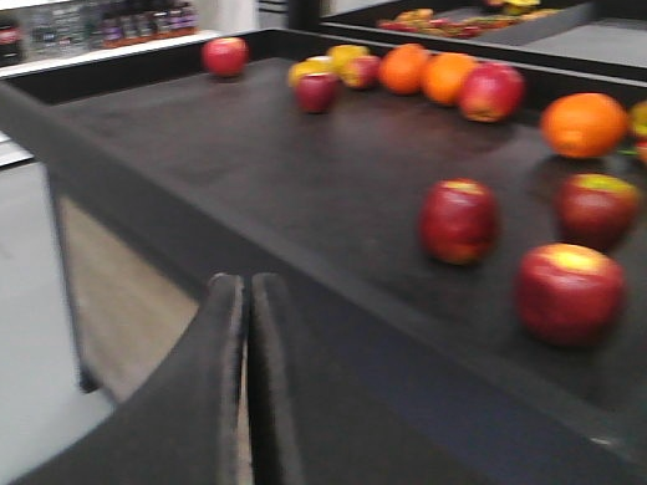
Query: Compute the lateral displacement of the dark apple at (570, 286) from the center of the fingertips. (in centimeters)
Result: 25 right
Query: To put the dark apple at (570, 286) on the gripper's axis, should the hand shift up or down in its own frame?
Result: down
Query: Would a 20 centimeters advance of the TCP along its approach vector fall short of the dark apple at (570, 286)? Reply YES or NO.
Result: YES
